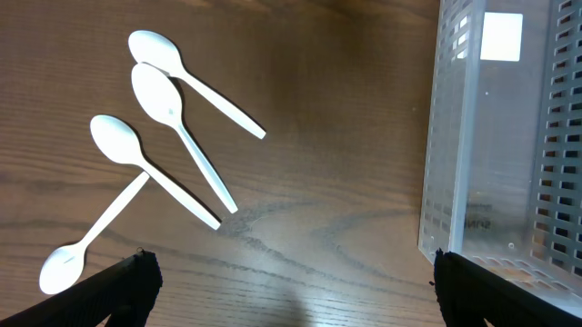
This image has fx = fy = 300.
To slide the white spoon near [158, 96] toward the centre of the photo, which side of it should I push, right or left?
left

If I crop the image to keep only what lies left of the gripper, will the white handle near [211, 175] still be in the crop?
yes

